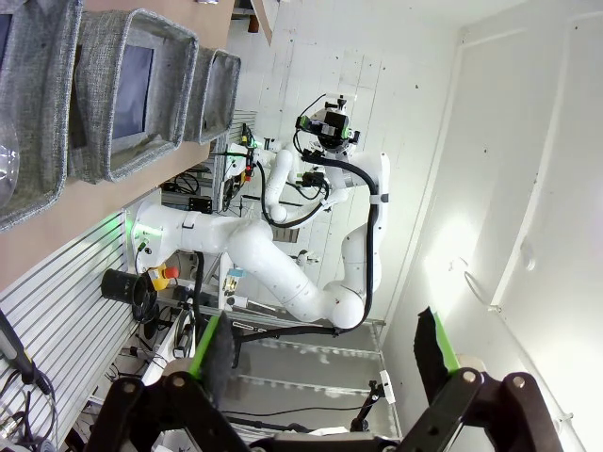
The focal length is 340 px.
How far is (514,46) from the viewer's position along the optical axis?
2.032m

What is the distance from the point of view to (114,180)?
14.93 inches

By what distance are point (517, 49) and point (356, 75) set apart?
1.680 meters

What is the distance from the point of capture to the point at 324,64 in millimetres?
3220

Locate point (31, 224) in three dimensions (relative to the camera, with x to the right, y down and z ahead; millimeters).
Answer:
(-328, -8, 316)

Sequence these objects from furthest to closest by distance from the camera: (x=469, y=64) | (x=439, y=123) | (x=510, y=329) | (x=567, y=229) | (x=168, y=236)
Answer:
(x=439, y=123), (x=469, y=64), (x=510, y=329), (x=567, y=229), (x=168, y=236)

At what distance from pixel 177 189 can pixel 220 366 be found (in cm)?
227.8

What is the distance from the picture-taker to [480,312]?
2.270 meters

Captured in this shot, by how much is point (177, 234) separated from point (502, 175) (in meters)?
2.291

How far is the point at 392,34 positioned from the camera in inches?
120.52

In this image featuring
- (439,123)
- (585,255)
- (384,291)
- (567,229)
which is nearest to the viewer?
(585,255)

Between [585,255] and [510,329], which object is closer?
[585,255]

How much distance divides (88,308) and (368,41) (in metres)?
3.433

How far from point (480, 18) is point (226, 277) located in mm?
3231

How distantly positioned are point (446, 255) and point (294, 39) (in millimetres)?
2633

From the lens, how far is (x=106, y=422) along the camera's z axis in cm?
7.4

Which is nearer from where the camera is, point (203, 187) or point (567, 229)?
point (567, 229)

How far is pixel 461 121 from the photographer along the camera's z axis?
3022mm

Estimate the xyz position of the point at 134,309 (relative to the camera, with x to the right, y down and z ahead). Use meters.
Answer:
(-0.527, 0.242, 0.946)

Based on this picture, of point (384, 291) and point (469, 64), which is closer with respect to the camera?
point (469, 64)

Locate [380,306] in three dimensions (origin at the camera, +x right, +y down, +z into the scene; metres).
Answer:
(0.962, 0.973, 4.258)

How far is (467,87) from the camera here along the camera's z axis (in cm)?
289.1

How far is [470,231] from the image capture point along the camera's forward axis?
8.622 feet
